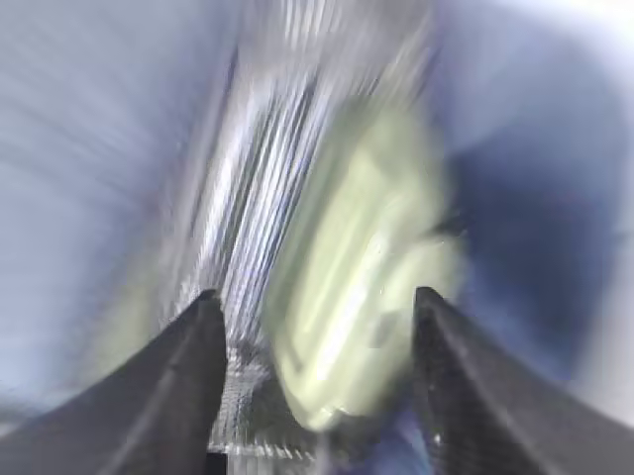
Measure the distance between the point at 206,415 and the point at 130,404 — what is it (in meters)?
0.034

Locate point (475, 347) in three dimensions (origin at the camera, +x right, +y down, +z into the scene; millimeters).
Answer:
(28, 23, 89)

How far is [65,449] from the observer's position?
60 millimetres

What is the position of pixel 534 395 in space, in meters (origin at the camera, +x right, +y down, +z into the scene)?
(0.033, 0.027, 0.074)

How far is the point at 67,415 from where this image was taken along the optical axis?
0.228ft

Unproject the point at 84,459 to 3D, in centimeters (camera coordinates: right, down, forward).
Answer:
(-2.8, 2.8, 5.8)

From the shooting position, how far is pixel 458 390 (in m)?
0.084

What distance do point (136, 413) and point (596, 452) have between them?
60 mm

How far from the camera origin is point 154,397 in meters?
0.074

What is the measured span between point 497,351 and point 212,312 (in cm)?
5.8

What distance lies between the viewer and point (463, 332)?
0.095 metres

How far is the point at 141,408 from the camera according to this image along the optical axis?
71 mm

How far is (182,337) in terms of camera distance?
9.2 centimetres

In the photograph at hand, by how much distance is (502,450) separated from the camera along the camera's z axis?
65 mm

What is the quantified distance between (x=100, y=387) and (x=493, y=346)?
6.7 centimetres

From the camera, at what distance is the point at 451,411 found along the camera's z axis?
0.289 feet
